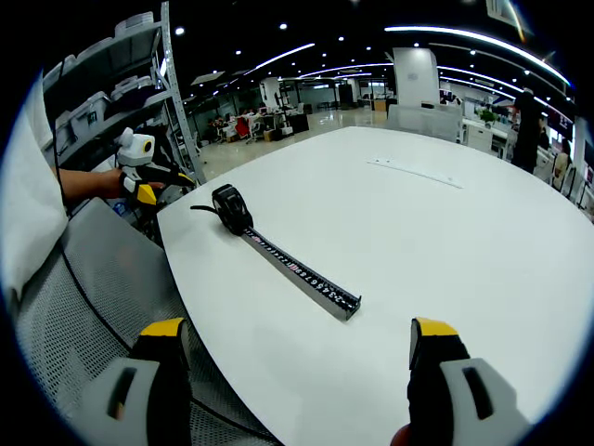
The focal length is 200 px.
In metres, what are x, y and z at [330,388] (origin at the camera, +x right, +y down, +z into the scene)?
(0.029, 0.151, 0.140)

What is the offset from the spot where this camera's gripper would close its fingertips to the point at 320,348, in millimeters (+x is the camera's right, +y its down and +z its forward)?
(17, 62, 52)

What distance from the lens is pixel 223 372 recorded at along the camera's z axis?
162mm

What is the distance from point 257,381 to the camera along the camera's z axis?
0.154m

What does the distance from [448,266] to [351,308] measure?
162 millimetres

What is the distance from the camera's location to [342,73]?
504.5 centimetres

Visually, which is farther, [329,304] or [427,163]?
[427,163]

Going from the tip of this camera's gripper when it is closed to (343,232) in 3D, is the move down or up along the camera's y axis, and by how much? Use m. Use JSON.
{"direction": "up", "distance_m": 0.057}

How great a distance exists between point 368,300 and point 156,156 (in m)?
1.222

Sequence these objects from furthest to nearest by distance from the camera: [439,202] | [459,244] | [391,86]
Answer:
[391,86]
[439,202]
[459,244]

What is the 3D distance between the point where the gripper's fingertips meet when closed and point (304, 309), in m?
0.099

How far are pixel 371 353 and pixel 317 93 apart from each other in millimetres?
7046

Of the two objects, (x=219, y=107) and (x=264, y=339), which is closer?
(x=264, y=339)

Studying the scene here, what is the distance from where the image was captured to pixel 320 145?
0.779m

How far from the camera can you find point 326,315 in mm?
208

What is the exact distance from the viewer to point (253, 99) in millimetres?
5343

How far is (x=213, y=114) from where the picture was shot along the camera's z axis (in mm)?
5189

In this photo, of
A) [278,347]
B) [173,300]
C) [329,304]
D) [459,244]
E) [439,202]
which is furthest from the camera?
[439,202]

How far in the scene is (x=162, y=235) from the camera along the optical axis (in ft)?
1.379

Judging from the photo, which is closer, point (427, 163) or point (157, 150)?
point (427, 163)

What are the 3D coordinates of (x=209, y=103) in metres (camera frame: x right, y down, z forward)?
(-2.986, -4.119, 4.956)

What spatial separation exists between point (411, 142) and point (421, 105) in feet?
17.561

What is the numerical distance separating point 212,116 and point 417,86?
6406mm

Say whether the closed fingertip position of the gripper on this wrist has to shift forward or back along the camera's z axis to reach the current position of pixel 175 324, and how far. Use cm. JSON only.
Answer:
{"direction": "back", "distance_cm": 4.4}

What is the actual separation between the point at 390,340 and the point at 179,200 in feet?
2.307

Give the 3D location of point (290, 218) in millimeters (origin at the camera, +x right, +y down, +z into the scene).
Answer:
(-20, -21, 374)

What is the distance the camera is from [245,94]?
16.999ft
